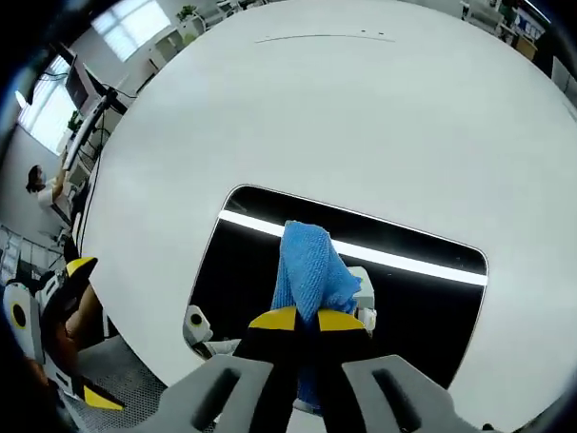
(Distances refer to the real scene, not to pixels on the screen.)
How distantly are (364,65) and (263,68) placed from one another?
0.15m

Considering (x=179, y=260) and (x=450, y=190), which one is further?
(x=179, y=260)

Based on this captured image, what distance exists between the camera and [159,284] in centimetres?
17.2

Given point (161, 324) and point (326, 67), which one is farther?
point (326, 67)

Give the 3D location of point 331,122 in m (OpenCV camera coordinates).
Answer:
(0.042, -0.093, 0.179)

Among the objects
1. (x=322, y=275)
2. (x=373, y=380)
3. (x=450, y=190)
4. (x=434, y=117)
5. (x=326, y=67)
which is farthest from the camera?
(x=326, y=67)

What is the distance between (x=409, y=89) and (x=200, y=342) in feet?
1.14

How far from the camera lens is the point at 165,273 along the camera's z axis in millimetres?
174

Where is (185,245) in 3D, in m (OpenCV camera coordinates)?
(-0.102, 0.028, 0.177)

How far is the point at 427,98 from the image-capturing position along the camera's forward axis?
0.535ft

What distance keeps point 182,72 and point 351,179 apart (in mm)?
507

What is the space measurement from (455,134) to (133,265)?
40.1 cm

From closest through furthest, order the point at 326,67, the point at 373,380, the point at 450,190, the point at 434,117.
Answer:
1. the point at 373,380
2. the point at 450,190
3. the point at 434,117
4. the point at 326,67

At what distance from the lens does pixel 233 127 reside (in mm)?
212

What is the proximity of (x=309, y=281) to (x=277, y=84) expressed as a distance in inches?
9.58

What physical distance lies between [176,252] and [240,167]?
4.21 inches

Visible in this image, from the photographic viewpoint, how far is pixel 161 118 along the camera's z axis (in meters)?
0.28

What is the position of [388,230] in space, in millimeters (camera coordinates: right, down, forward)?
(71, 10, 129)

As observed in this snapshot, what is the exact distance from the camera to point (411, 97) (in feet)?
0.55

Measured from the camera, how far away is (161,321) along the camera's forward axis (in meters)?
0.16

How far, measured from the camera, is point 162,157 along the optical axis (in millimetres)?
237

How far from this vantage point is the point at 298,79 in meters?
0.22

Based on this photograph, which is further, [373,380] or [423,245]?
[423,245]
